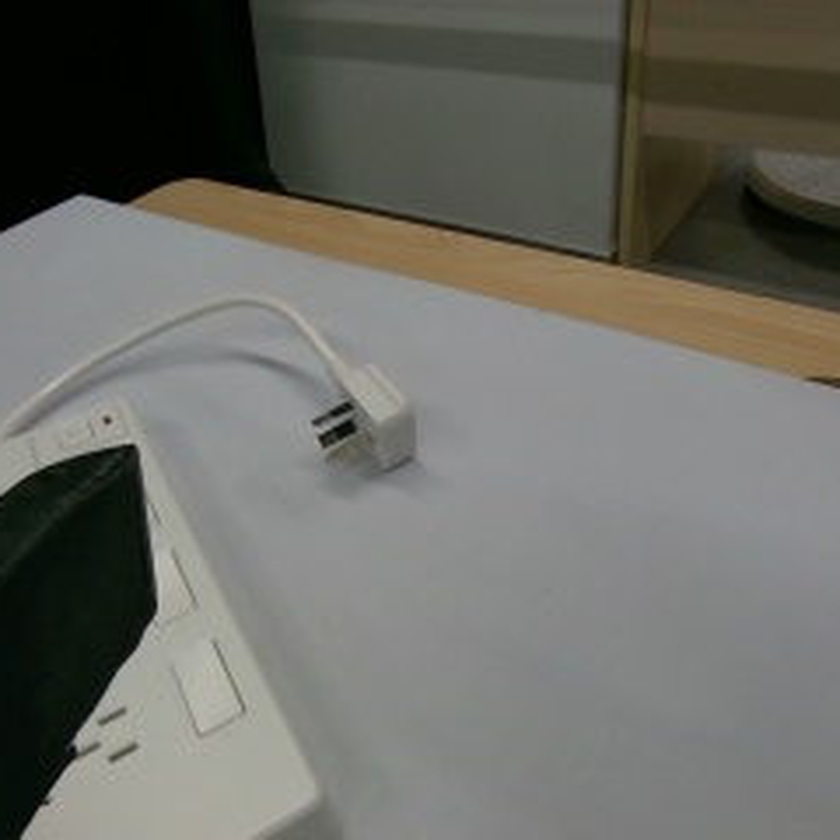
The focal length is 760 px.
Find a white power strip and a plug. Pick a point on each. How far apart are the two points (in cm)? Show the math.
White power strip: pixel (190, 764), depth ≈ 20.1 cm
Plug: pixel (365, 425), depth ≈ 30.6 cm
Gap across the image ≈ 9.7 cm
Depth gap = 30.6 − 20.1 = 10.5 cm
Total distance = √(gap across the image² + depth gap²) = √(9.7² + 10.5²) = 14.3 cm
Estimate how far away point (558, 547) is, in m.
0.279
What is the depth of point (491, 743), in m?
0.224
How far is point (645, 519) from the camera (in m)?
0.287
